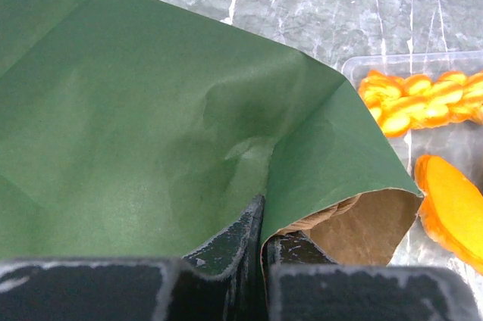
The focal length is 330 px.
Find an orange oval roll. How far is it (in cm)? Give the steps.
Position in the image: (460, 222)
Edges: (437, 242), (482, 195)
Apparent size = √((482 − 437)² + (242 − 195)²) = 65 px
Physical size ≈ 6.9 cm
Distance = focal length × physical size / apparent size = 330 × 6.9 / 65 = 35.0 cm
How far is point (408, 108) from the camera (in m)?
0.35
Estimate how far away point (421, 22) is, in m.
0.42
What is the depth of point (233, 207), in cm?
22.4
